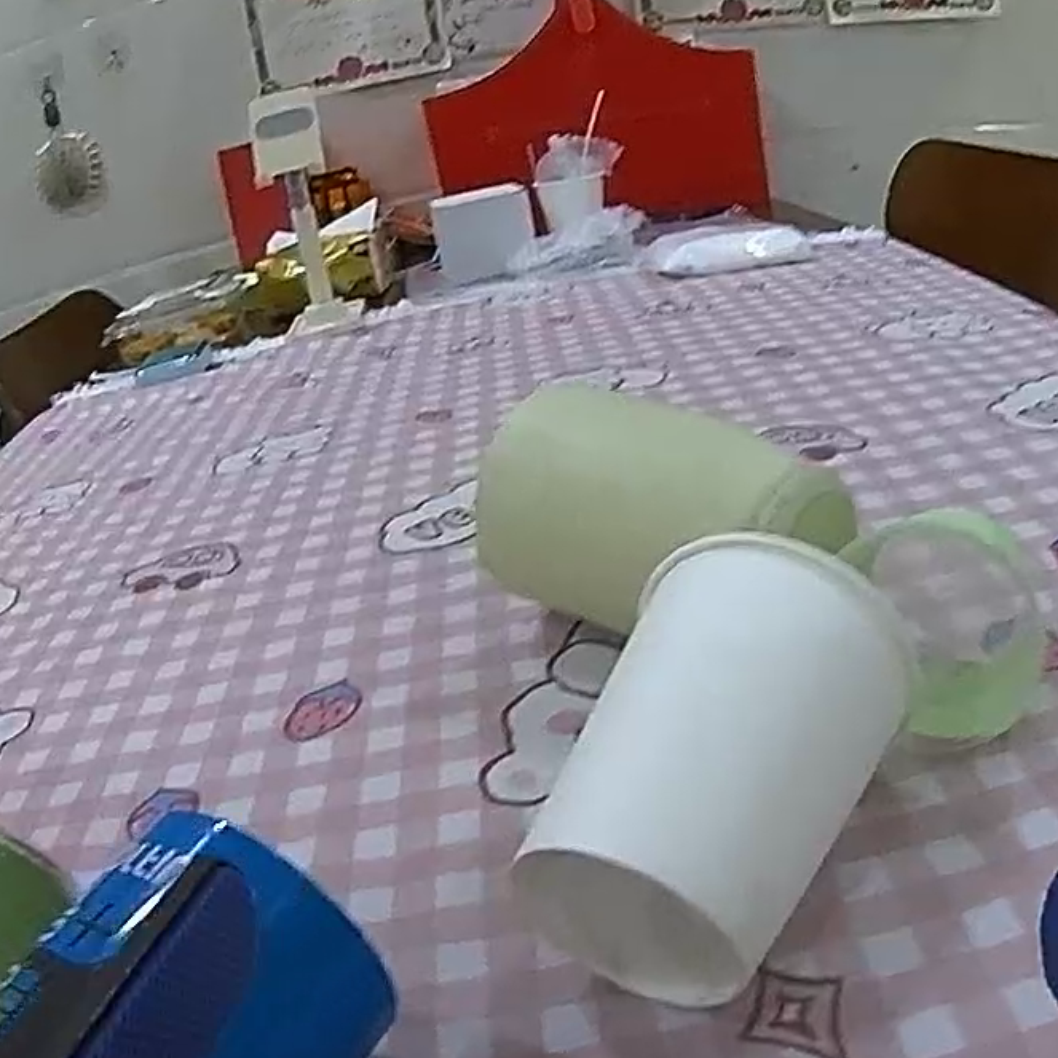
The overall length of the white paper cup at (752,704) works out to 105 mm.
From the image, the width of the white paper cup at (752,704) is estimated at 57 mm.
